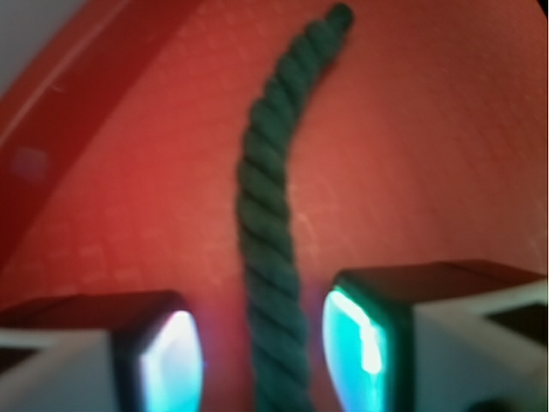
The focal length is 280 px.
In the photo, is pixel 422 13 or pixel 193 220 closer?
pixel 193 220

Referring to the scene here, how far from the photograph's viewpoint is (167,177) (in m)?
0.07

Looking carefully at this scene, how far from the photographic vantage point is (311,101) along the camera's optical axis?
78 mm

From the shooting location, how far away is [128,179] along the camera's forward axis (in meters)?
0.07

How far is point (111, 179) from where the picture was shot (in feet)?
0.23

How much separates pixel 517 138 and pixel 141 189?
0.365 feet

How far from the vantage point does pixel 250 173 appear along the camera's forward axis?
0.221ft

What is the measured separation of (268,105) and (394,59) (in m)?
0.05

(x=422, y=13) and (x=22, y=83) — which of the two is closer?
(x=22, y=83)

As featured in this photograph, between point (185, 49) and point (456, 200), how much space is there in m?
0.09

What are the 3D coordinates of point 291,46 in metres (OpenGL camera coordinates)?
(0.008, 0.045, -0.077)

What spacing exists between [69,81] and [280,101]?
0.05 m

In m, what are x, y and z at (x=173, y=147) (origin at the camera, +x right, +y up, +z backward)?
(-0.023, 0.016, -0.074)

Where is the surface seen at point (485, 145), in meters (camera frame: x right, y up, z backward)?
(0.066, 0.019, -0.079)

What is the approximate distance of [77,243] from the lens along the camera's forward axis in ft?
0.22

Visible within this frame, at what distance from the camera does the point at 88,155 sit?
0.237 ft

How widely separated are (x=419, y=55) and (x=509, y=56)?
3.8 cm

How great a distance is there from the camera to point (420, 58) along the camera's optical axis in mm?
85

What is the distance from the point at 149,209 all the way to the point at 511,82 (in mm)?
121

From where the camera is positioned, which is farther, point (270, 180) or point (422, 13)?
point (422, 13)

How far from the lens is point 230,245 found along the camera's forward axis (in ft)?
0.23
